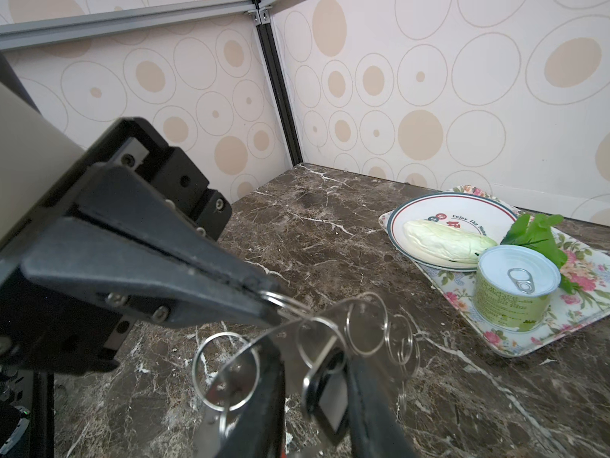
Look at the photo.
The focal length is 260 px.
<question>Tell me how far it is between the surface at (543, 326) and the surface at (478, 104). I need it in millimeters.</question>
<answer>Roughly 363 millimeters in a straight line.</answer>
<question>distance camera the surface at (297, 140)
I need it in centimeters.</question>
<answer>Roughly 87.3 centimeters.</answer>
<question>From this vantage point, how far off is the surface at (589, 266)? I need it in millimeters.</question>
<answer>Its depth is about 324 millimeters.</answer>
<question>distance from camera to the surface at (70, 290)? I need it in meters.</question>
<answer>The surface at (70, 290) sits about 0.087 meters away.</answer>
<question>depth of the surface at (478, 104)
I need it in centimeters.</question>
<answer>Approximately 45.3 centimeters.</answer>
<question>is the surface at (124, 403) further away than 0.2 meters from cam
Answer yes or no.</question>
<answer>Yes</answer>
